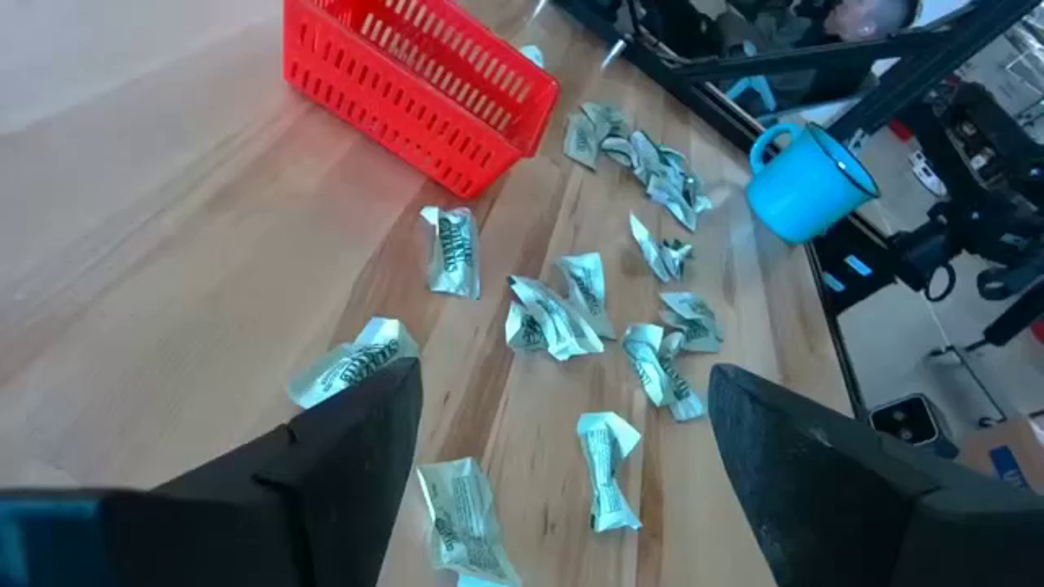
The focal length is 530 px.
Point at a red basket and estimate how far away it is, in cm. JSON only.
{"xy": [473, 90], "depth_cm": 37.6}
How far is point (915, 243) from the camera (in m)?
0.791
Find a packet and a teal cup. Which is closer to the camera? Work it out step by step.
Packet: pixel (454, 229), depth: about 29.6 cm
Teal cup: pixel (813, 186), depth: about 56.0 cm
Depths: 29.6 < 56.0
Closer to the camera: packet
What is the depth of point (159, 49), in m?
0.266
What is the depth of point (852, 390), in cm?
48.4
